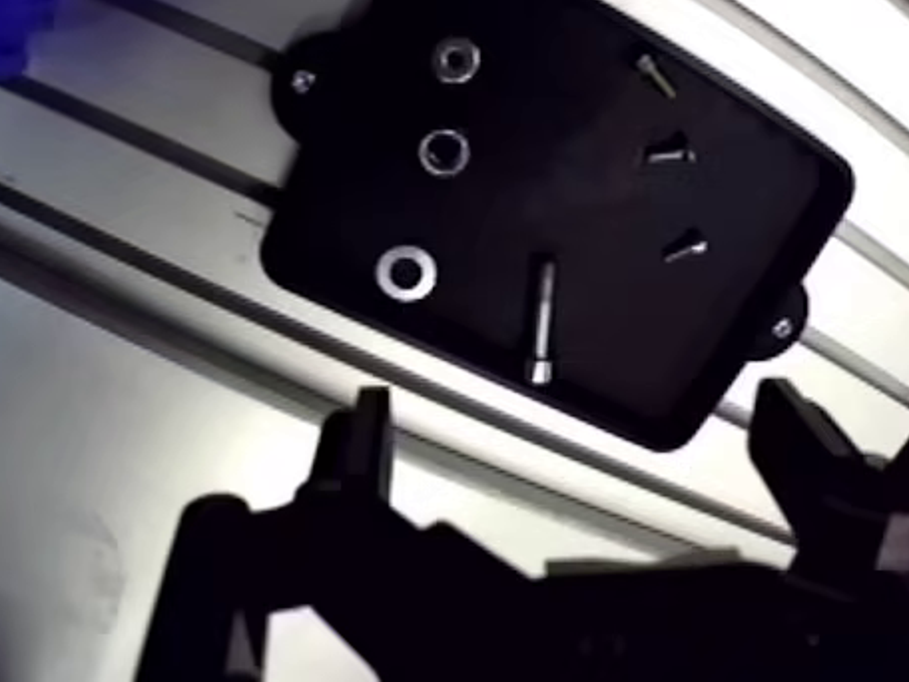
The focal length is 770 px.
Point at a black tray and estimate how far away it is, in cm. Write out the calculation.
Pixel: (559, 112)
Opposite edges: (448, 356), (625, 21)
Size in the image = √((625 − 448)² + (356 − 21)²) = 379 px
Real size ≈ 14.9 cm
Distance from the camera = focal length × real size ÷ size in the image = 770 × 14.9 ÷ 379 = 30.3 cm
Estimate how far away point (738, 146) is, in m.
0.28
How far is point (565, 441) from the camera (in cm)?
35.1
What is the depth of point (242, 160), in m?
0.29
